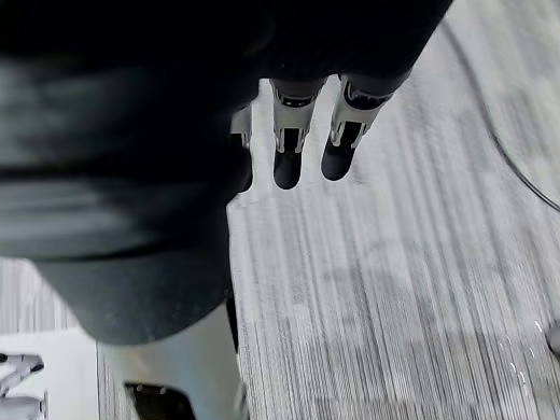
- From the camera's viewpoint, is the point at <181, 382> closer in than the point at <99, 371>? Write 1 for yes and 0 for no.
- 1
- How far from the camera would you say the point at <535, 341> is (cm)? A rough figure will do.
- 53 centimetres
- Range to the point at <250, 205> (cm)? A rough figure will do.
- 84 centimetres
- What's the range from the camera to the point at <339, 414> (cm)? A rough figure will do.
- 63 centimetres
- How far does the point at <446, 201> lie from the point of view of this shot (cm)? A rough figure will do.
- 64 centimetres
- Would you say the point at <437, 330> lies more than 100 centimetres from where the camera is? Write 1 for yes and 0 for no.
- 0
